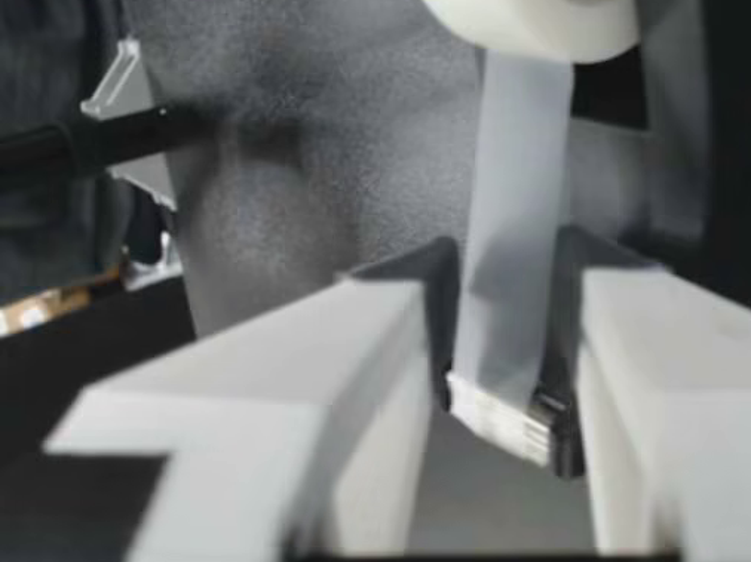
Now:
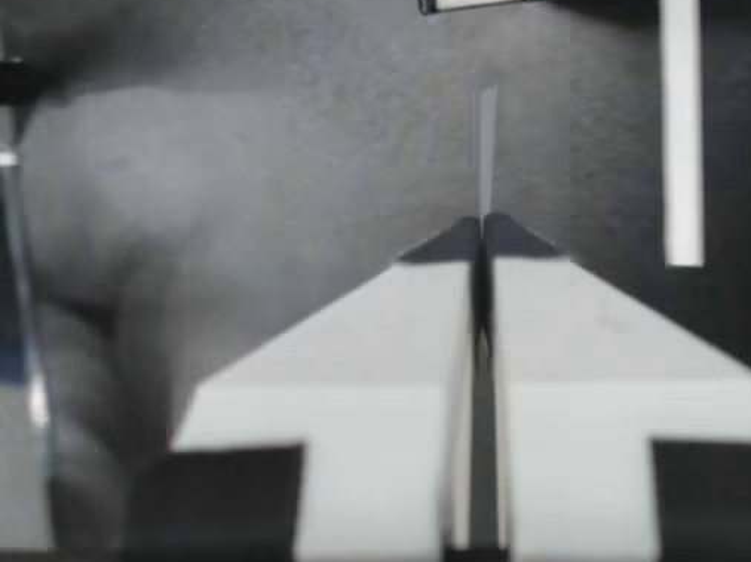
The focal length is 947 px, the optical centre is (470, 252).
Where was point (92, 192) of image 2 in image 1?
[231, 258]
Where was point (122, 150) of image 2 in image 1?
[251, 231]
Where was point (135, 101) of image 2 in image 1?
[258, 189]
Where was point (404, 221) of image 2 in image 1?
hidden
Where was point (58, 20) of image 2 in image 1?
[188, 81]
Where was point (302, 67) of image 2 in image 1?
[401, 225]
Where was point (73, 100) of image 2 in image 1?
[208, 164]
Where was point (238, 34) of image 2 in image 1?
[341, 164]
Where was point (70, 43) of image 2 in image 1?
[200, 108]
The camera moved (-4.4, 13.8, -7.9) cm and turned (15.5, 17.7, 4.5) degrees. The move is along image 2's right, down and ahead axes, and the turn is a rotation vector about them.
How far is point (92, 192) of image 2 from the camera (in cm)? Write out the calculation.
In image 1: (231, 258)
Lens distortion: small
Corrected for the turn = (231, 258) rotated by (-15.5, -17.7, -4.5) degrees = (-128, 580)
Disparity in y = 580 - 192 = 388 px
Pixels from centre = 580 - 252 = 328 px
Depth = (focal length * move down - pixels from centre * move ahead) / disparity = (947 * 13.8 - 328 * (-7.9)) / 388 = (13068.6 - (-2591.2)) / 388 = 15659.8 / 388 = 40.4 cm
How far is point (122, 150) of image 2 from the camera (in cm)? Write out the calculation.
In image 1: (251, 231)
Lens distortion: small
Corrected for the turn = (251, 231) rotated by (-15.5, -17.7, -4.5) degrees = (-100, 543)
Disparity in y = 543 - 150 = 393 px
Pixels from centre = 543 - 252 = 291 px
Depth = (focal length * move down - pixels from centre * move ahead) / disparity = (947 * 13.8 - 291 * (-7.9)) / 393 = (13068.6 - (-2298.9)) / 393 = 15367.5 / 393 = 39.1 cm
